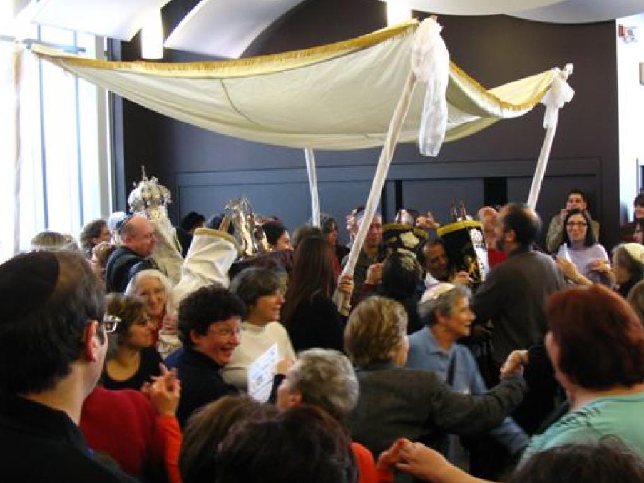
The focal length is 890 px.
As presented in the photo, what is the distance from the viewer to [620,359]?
1.83m

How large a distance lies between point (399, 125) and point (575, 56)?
580 cm

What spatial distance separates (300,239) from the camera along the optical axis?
4089mm

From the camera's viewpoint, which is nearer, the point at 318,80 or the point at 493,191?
the point at 318,80

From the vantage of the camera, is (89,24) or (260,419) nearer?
(260,419)

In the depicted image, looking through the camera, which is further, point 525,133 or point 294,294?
point 525,133

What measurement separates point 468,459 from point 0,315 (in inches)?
112

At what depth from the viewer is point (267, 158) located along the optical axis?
11.1 metres

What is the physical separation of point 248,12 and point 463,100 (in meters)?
5.99

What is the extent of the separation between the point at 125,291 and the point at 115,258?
0.31m

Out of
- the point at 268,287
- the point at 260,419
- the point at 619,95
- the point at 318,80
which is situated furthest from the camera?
the point at 619,95

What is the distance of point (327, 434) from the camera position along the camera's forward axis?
143 cm

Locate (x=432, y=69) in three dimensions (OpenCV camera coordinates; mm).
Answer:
(501, -779, 4006)

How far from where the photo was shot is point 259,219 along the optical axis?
755 cm

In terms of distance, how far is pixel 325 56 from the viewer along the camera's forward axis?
4223mm

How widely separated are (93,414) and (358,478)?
91cm

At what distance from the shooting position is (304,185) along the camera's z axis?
10865 mm

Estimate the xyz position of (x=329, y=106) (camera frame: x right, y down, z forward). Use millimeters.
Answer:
(40, -758, 4984)

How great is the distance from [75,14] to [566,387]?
836 centimetres

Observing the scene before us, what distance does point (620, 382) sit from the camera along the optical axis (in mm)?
1841

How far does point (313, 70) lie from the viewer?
4392 millimetres

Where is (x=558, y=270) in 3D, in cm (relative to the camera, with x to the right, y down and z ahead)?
(104, 13, 390)

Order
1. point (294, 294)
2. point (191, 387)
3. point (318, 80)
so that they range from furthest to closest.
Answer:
1. point (318, 80)
2. point (294, 294)
3. point (191, 387)
